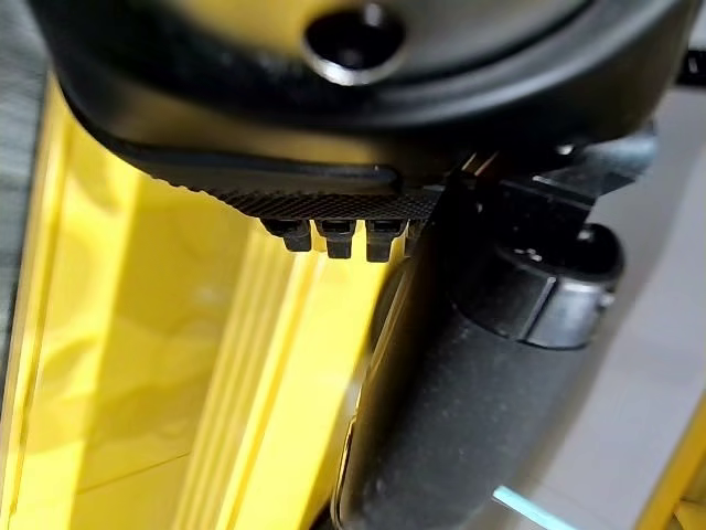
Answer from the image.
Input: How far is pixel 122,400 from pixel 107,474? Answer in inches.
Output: 6.0 inches
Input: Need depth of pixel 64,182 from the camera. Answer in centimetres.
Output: 41.7 centimetres
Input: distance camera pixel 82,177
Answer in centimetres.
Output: 42.9 centimetres
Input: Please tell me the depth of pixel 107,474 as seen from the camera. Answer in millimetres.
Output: 591 millimetres
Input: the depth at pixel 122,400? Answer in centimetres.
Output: 56.5 centimetres
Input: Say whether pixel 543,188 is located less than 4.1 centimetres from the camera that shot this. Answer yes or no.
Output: no
